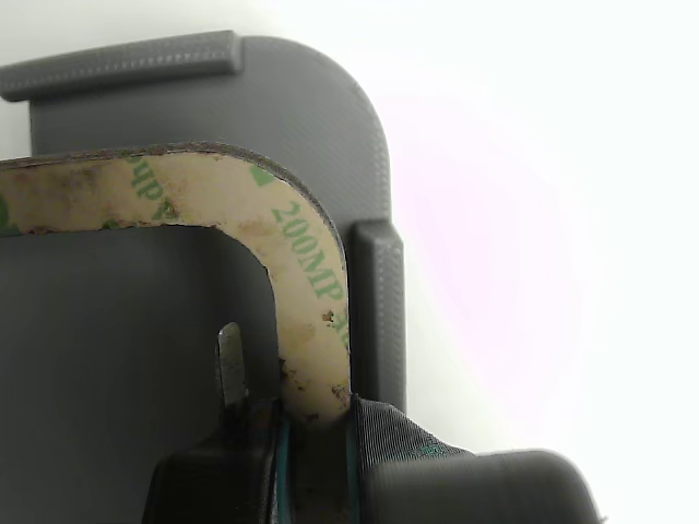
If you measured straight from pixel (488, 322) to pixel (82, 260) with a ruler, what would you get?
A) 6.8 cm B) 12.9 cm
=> B
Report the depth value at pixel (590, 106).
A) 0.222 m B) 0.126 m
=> A
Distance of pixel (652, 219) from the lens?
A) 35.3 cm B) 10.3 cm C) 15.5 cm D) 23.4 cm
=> D
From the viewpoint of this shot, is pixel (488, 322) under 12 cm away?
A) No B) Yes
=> A
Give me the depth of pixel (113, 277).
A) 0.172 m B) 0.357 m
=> A
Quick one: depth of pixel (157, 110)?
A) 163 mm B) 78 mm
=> A
